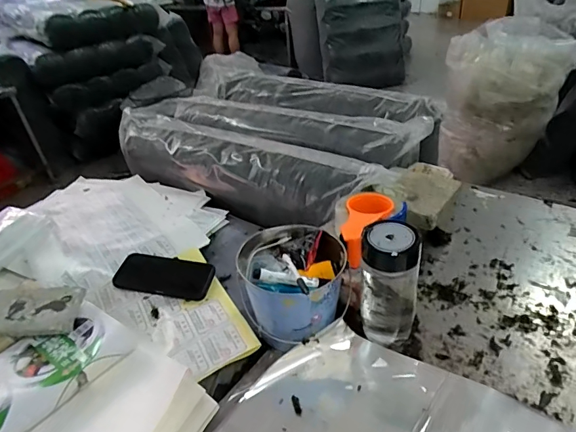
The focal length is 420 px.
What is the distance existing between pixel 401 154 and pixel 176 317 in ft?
1.888

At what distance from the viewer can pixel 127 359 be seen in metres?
0.630

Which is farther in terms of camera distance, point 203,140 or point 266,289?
point 203,140

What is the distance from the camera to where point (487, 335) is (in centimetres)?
61.2

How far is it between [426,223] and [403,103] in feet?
1.536

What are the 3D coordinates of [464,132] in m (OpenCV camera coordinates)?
(0.869, -0.413, 2.067)

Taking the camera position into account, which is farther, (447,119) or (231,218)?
(447,119)

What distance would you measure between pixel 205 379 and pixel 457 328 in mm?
376

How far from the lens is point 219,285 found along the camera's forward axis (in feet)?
2.414

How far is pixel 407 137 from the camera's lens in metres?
0.907

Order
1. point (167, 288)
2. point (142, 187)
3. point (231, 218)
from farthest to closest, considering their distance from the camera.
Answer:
1. point (142, 187)
2. point (231, 218)
3. point (167, 288)

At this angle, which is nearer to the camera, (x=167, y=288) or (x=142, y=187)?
(x=167, y=288)

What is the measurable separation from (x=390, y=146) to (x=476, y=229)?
249mm

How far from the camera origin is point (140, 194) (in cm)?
100.9

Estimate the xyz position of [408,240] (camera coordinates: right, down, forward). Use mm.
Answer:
(153, 31, 533)

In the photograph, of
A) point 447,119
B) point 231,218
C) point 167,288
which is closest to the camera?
point 167,288

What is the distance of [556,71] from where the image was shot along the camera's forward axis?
1.792 meters

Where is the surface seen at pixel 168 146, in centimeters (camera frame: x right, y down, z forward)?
(-31.3, -18.3, 109.5)

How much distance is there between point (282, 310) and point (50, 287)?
396mm

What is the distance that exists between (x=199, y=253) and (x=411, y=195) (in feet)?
1.370

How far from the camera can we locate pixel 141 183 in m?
1.067

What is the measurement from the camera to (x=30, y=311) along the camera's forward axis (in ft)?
2.148

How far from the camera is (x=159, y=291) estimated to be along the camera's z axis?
2.376ft
